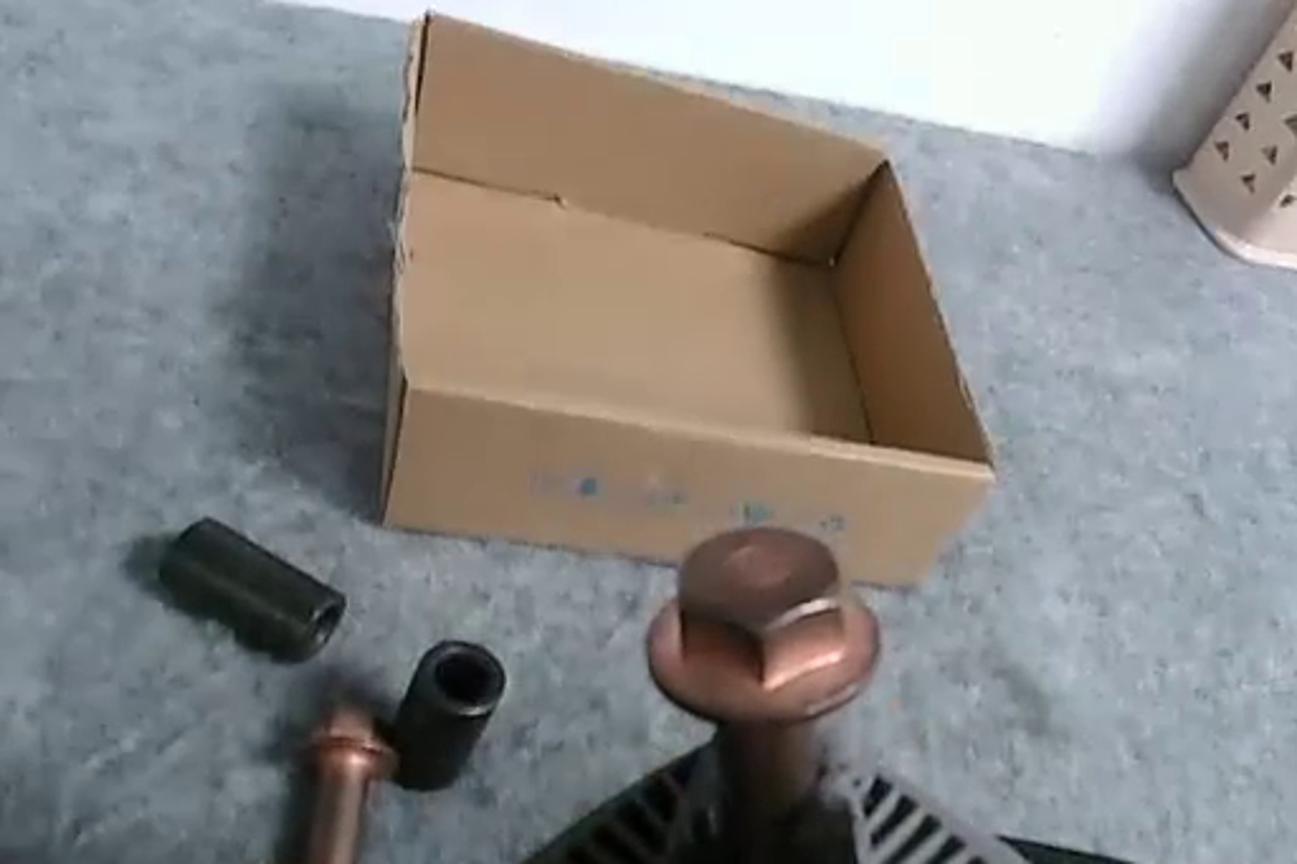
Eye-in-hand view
Suppose the picture is rotated 270 degrees counterclockwise. Is the copper bolt at x=350, y=756 then in the top or bottom half?
top
If the copper bolt at x=350, y=756 were pushed to the left in the image, would it end up nearer the photo's centre?
no
